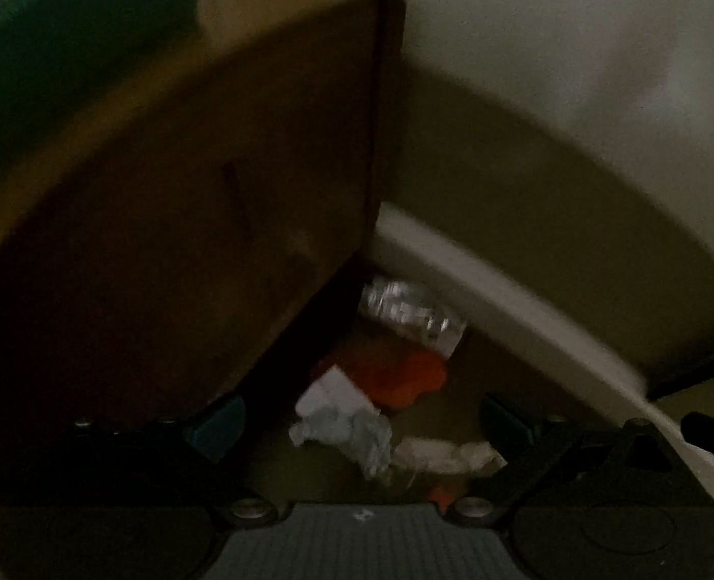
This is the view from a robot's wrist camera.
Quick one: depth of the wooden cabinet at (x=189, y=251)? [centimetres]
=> Maybe 23.1 centimetres.
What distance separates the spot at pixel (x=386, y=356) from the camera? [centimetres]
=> 56.3 centimetres, roughly.
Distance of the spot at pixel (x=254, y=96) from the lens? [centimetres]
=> Estimated at 19.9 centimetres.
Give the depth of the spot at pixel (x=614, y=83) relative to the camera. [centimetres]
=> 25.0 centimetres or so.
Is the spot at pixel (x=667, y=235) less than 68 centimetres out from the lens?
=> yes
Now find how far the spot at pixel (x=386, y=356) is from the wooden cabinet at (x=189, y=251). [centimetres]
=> approx 38.6 centimetres
